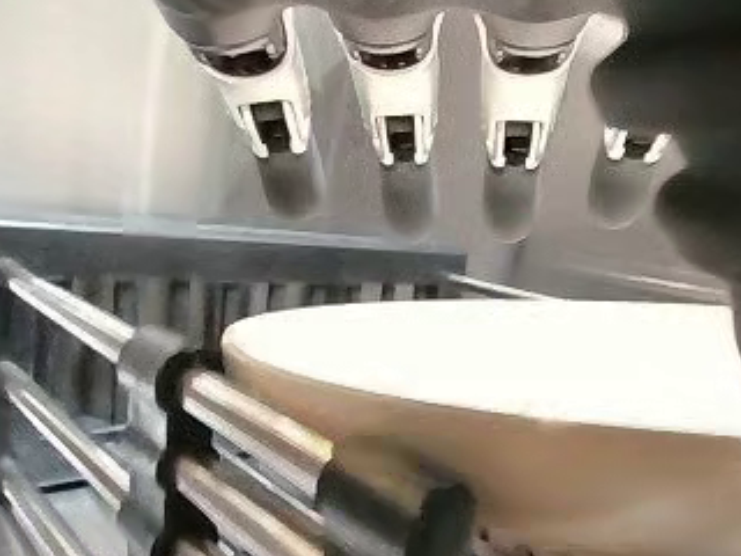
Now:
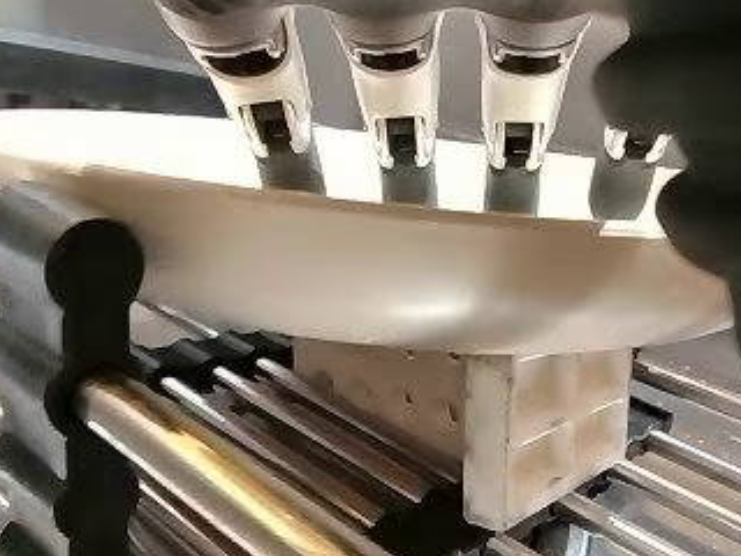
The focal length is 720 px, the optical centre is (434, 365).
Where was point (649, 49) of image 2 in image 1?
on the gripper
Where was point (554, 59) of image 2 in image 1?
on the gripper
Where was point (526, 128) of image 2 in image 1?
on the gripper
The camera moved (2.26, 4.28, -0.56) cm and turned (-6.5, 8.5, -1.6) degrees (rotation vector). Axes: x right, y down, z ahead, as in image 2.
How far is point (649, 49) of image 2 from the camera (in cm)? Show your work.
Match in image 1: it moves with the camera, so can't triangulate
Depth by eye ≈ 6.0 cm
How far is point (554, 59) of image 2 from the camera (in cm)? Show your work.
Match in image 1: it moves with the camera, so can't triangulate
Depth by eye ≈ 13.6 cm
